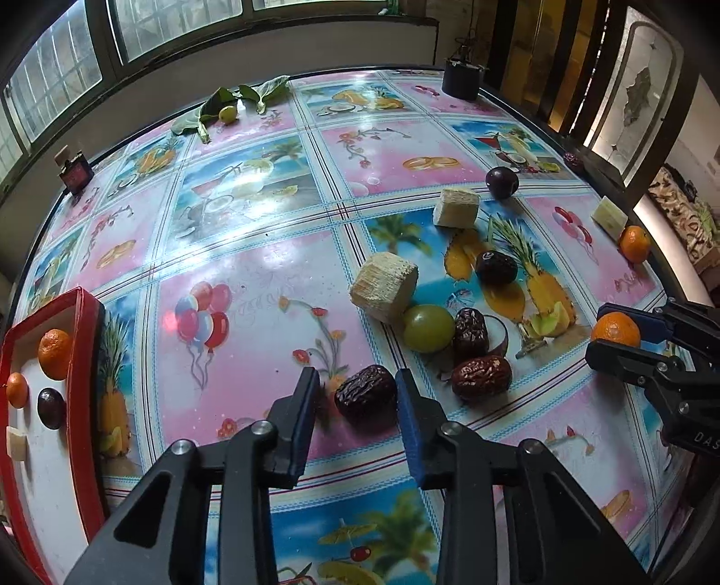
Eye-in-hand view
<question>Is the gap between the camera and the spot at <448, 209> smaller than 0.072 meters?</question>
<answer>No.</answer>
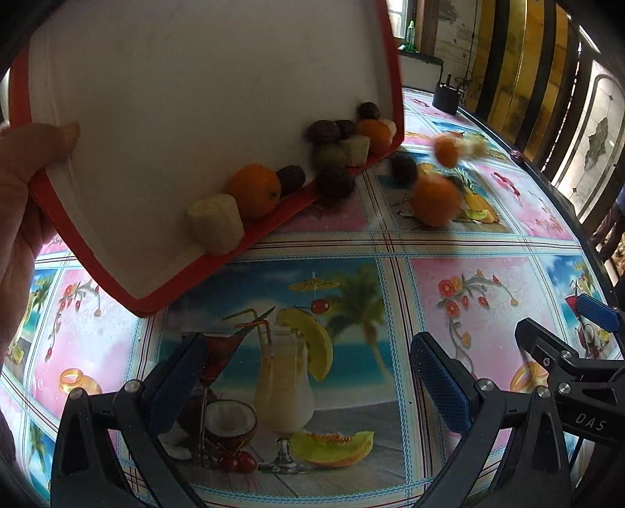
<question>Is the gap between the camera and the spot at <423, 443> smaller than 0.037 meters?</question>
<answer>No.</answer>
